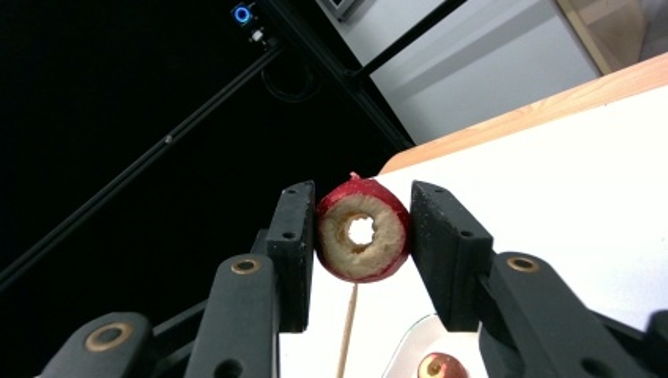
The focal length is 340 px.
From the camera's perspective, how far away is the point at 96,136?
1.142m

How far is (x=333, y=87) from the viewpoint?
1.533 meters

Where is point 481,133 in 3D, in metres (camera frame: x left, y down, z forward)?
(-0.210, -0.079, 0.485)

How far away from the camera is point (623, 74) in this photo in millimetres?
345

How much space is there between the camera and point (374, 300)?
1.136 feet

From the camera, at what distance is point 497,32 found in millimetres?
1358

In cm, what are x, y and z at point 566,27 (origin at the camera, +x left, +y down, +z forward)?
(-83.3, -57.6, 121.4)

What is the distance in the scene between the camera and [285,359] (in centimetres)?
38.3

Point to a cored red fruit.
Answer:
[363,230]

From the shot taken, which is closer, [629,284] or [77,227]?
[629,284]

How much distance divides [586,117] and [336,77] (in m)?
1.275

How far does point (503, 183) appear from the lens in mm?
335

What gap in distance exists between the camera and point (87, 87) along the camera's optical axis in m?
1.147

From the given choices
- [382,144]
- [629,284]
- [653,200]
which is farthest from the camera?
[382,144]

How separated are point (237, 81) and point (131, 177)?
564 mm

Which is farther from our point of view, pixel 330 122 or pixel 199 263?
pixel 330 122

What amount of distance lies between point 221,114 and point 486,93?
1165 mm

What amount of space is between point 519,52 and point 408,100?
579 millimetres
